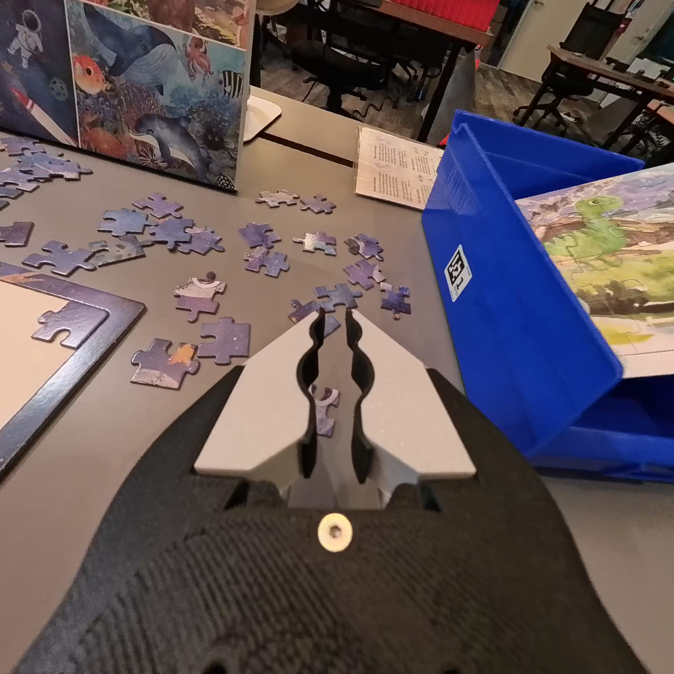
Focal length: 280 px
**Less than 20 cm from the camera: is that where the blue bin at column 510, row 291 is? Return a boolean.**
true

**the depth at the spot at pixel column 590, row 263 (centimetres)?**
23.5 cm

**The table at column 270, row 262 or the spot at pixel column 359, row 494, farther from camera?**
the table at column 270, row 262

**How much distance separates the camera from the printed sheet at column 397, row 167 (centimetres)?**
40.8 cm

